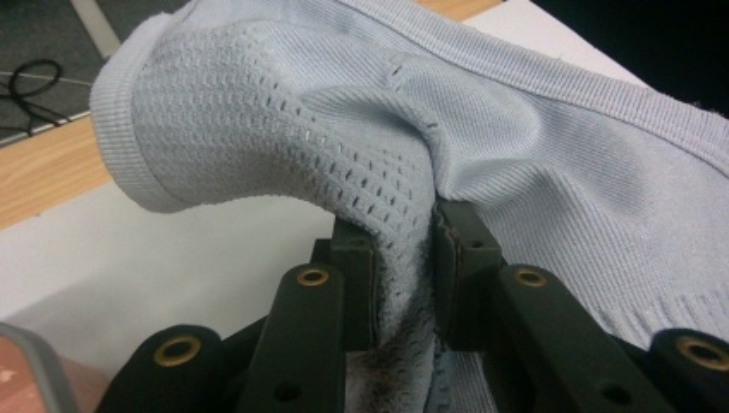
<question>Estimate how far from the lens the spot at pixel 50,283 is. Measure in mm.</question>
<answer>approximately 256 mm</answer>
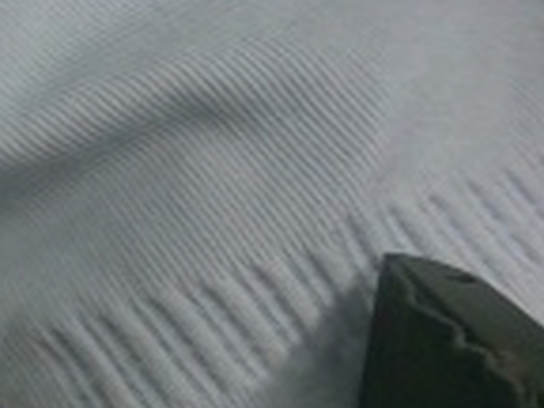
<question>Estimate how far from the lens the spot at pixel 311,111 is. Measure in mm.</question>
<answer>approximately 123 mm</answer>
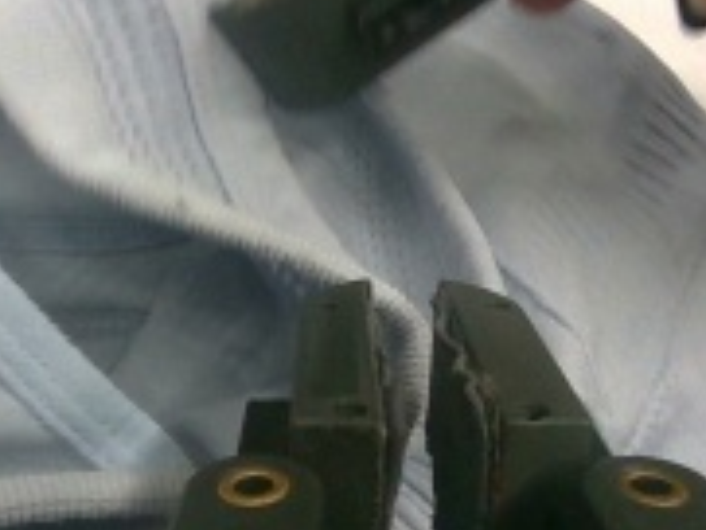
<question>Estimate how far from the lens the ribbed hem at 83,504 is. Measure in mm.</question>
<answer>approximately 108 mm</answer>
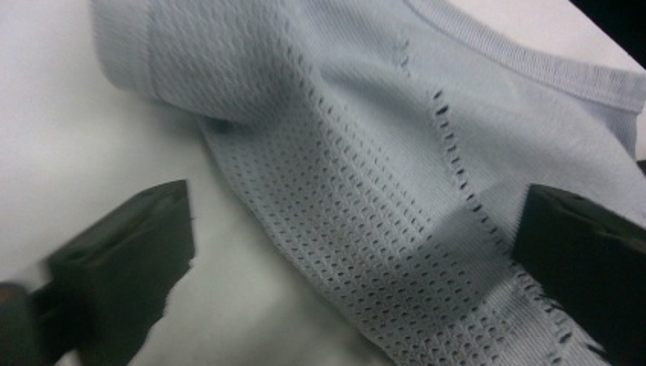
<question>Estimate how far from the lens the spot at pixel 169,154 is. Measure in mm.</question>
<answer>approximately 119 mm</answer>
